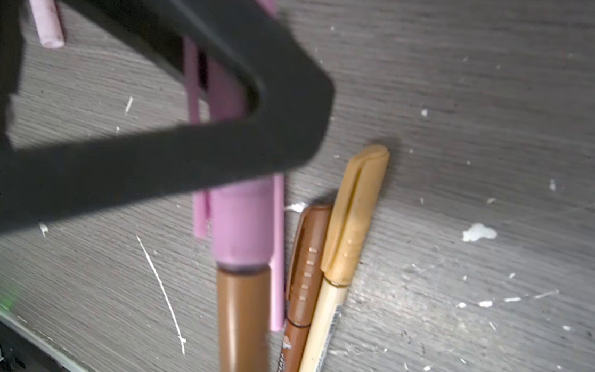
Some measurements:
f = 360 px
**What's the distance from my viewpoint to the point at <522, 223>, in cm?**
15.1 centimeters

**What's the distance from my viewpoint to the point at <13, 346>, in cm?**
27.0 centimeters

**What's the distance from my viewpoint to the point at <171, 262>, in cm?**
20.9 centimeters

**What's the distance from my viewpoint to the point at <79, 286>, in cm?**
24.2 centimeters

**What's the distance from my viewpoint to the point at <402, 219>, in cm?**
16.4 centimeters

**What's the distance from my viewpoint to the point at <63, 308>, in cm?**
25.4 centimeters

